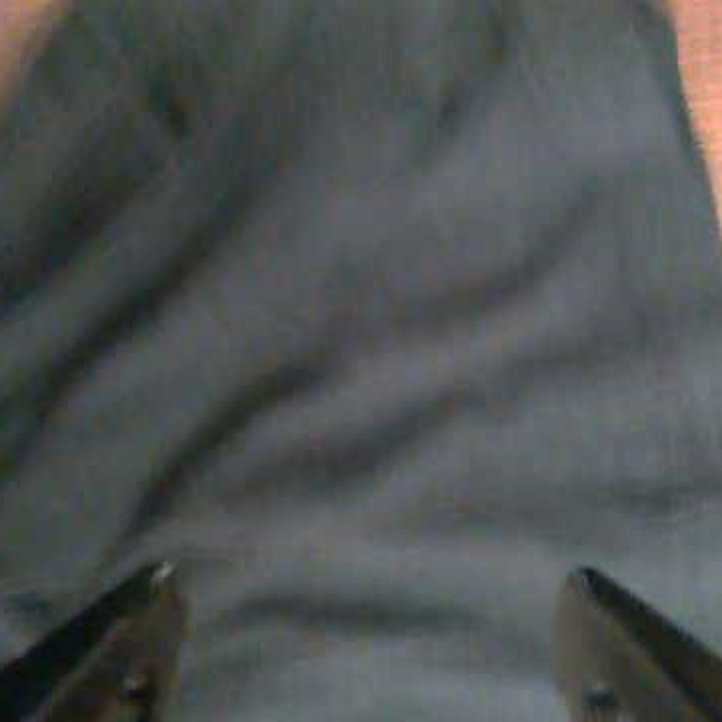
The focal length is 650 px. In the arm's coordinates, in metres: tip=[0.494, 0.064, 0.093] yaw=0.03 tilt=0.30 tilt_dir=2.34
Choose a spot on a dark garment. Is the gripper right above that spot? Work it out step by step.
Dark garment: pixel (299, 331)
Spot straight below the gripper: (439, 411)
Offset right in the image: about -0.042 m
Offset up in the image: about 0.022 m
Image right, in the arm's axes = (cos(yaw), sin(yaw)) = (cos(0.03), sin(0.03)) = (1.000, 0.030)
Image up, in the arm's axes = (-sin(yaw), cos(yaw)) = (-0.030, 1.000)
Move = offset right * image right + offset up * image up = -0.042 * (1.000, 0.030) + 0.022 * (-0.030, 1.000) = (-0.043, 0.021) m
New position = tip + move = (0.494, 0.064) + (-0.043, 0.021) = (0.451, 0.085) m
Length of the move = sqrt((-0.043)^2 + 0.021^2) = 0.048 m
Lined up (within 0.02 m)? 0.048 >= 0.02, so no
